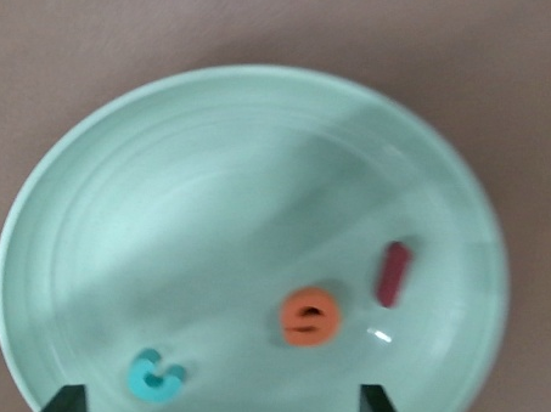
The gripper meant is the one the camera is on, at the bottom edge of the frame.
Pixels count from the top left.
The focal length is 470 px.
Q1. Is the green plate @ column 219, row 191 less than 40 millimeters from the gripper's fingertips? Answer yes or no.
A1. No

